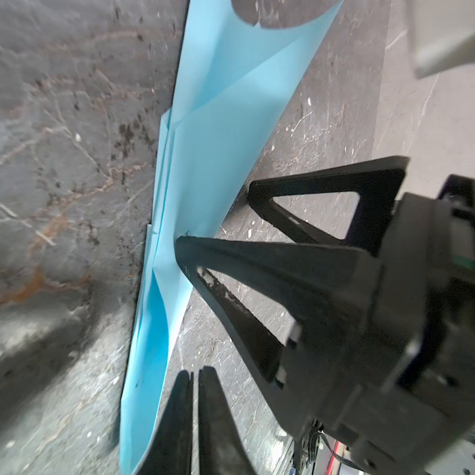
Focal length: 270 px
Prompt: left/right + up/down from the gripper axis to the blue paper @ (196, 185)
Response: 0.001 metres to the right; 0.049 metres up.

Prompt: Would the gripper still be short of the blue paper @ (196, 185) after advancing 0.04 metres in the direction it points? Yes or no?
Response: Yes.

